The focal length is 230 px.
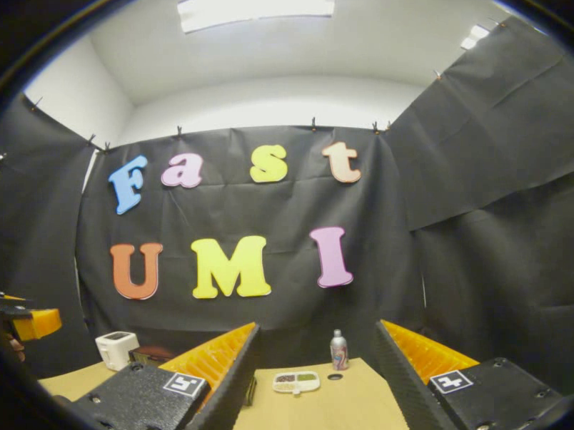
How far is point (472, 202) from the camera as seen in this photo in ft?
2.014

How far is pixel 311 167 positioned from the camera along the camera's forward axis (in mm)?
1161

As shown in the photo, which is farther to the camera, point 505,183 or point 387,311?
point 387,311

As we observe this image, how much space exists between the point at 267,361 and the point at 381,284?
66.9 centimetres

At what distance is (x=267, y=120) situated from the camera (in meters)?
1.384

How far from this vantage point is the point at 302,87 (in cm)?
170.4

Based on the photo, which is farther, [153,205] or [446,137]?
[153,205]

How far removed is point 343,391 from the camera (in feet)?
1.591

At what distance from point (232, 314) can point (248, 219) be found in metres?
0.495

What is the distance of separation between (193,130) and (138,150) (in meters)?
0.373

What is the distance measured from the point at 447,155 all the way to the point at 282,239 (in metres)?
0.838

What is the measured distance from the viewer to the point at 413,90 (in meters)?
1.878

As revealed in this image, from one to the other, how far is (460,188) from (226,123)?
1.345 meters

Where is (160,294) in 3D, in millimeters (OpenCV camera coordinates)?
(-599, 392, 886)

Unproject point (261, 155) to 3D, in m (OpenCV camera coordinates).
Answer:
(-0.140, -0.361, 1.188)

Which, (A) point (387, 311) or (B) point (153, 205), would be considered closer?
(A) point (387, 311)

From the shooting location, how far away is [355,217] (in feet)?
3.437

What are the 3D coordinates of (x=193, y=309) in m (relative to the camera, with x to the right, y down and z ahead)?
(-0.429, 0.458, 0.879)

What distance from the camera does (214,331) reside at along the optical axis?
33.23 inches

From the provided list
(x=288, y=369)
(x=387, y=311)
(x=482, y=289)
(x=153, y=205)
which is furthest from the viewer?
(x=153, y=205)

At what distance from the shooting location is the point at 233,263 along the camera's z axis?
0.976 m

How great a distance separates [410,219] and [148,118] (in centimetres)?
203.4

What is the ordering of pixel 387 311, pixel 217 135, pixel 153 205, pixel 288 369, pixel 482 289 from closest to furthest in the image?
pixel 482 289
pixel 288 369
pixel 387 311
pixel 153 205
pixel 217 135
